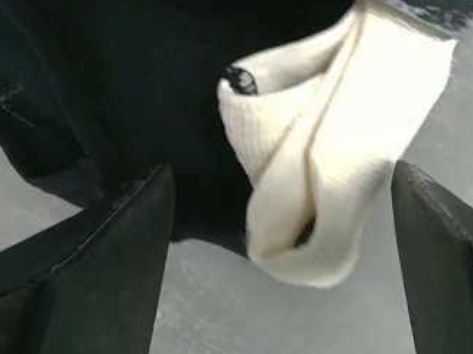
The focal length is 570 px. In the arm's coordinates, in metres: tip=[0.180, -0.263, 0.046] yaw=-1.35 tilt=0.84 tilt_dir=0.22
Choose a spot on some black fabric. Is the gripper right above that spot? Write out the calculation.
Black fabric: at (90, 65)
Going straight down, the gripper lands at: (280, 179)
Gap right in the image: about -0.058 m
Gap up in the image: about 0.031 m
Image right, in the arm's axes = (cos(yaw), sin(yaw)) = (cos(-1.35), sin(-1.35)) = (0.219, -0.976)
Image up, in the arm's axes = (-sin(yaw), cos(yaw)) = (0.976, 0.219)
Move = gap right * image right + gap up * image up = -0.058 * (0.219, -0.976) + 0.031 * (0.976, 0.219) = (0.018, 0.063) m
New position = tip + move = (0.180, -0.263) + (0.018, 0.063) = (0.198, -0.200) m
Length of the move = sqrt(0.018^2 + 0.063^2) = 0.066 m
Lined up (within 0.02 m)? 0.066 >= 0.02, so no
